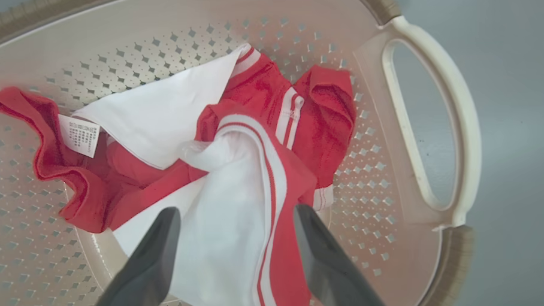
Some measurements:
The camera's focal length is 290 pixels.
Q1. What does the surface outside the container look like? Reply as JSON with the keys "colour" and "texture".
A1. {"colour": "grey", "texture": "smooth and plain"}

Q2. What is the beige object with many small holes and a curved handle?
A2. It is a plastic laundry basket.

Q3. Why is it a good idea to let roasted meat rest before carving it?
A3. Resting helps the meat hold on to its juices, so less runs out when it is cut.

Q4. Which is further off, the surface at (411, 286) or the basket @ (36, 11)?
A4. surface at (411, 286)

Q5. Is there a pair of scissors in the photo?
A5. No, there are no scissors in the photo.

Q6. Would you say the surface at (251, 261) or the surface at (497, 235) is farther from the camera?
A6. surface at (497, 235)

